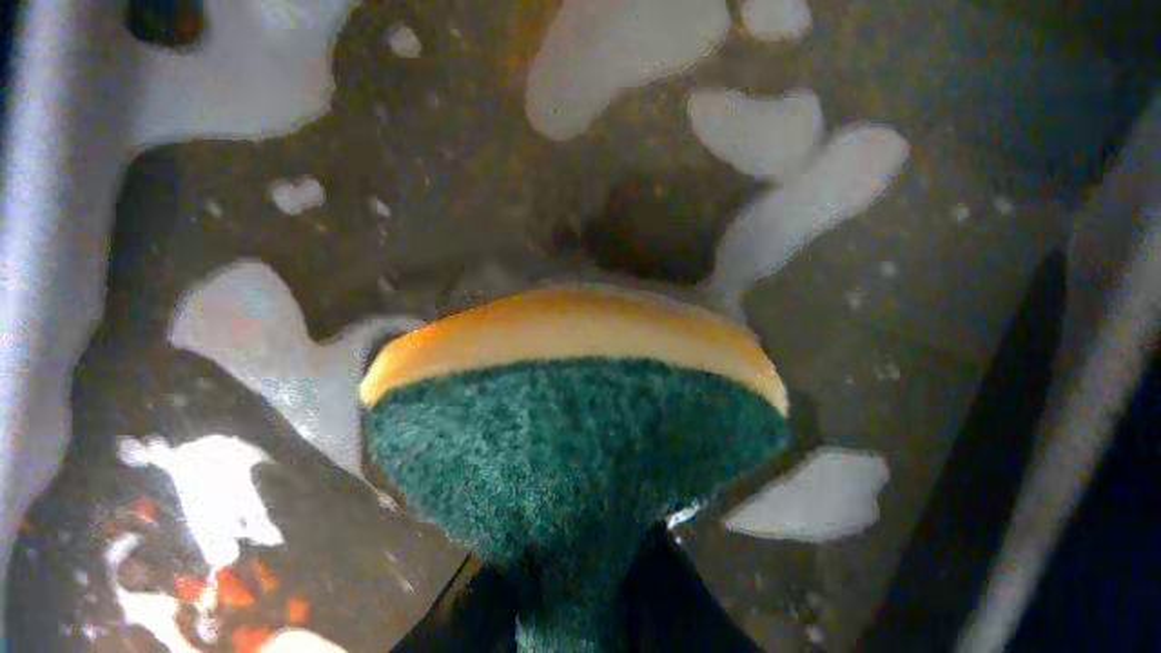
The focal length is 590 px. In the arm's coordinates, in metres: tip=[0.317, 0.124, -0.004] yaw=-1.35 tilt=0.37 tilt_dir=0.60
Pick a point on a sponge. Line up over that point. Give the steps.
Sponge: at (574, 410)
Going straight down, the gripper lands at: (578, 535)
Error right in the image ≈ 0.002 m
Error up in the image ≈ 0.025 m
Image right, in the arm's axes = (cos(yaw), sin(yaw)) = (cos(-1.35), sin(-1.35)) = (0.219, -0.976)
Image up, in the arm's axes = (-sin(yaw), cos(yaw)) = (0.976, 0.219)
Move = error right × image right + error up × image up = 0.002 × (0.219, -0.976) + 0.025 × (0.976, 0.219) = (0.025, 0.004) m
Goal = tip + move = (0.317, 0.124) + (0.025, 0.004) = (0.342, 0.128) m
Distance to move = √(0.025² + 0.004²) = 0.025 m
Lined up to begin with (within 0.02 m)? 0.025 ≥ 0.02, so no
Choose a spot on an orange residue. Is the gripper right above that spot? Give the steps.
Orange residue: at (296, 606)
Going straight down, the gripper lands at: (578, 535)
Error right in the image ≈ -0.052 m
Error up in the image ≈ -0.019 m
Image right, in the arm's axes = (cos(yaw), sin(yaw)) = (cos(-1.35), sin(-1.35)) = (0.219, -0.976)
Image up, in the arm's axes = (-sin(yaw), cos(yaw)) = (0.976, 0.219)
Move = error right × image right + error up × image up = -0.052 × (0.219, -0.976) + (-0.019) × (0.976, 0.219) = (-0.030, 0.047) m
Goal = tip + move = (0.317, 0.124) + (-0.030, 0.047) = (0.287, 0.171) m
Distance to move = √((-0.030)² + 0.047²) = 0.056 m
Lined up (within 0.02 m)? 0.056 ≥ 0.02, so no
